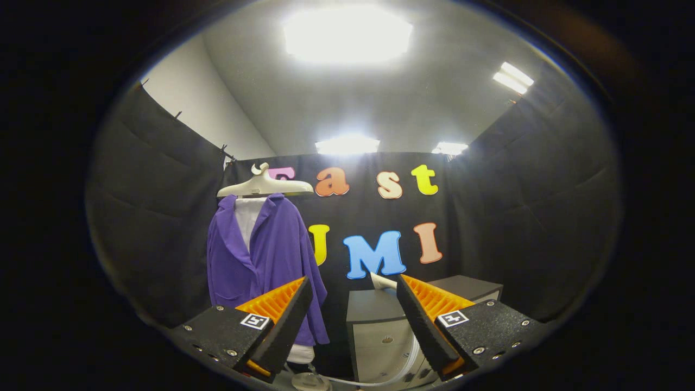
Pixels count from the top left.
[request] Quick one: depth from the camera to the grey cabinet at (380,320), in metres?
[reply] That's 0.379 metres.
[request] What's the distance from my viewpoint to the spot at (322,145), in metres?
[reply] It's 2.681 metres away.
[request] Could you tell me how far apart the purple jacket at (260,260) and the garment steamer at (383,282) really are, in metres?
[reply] approx 0.496 metres
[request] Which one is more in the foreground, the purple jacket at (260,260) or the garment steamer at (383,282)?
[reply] The purple jacket, by the look of it.
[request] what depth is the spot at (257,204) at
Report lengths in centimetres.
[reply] Looks like 50.0 centimetres.
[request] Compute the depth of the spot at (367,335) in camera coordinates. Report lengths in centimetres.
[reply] Estimated at 35.0 centimetres.
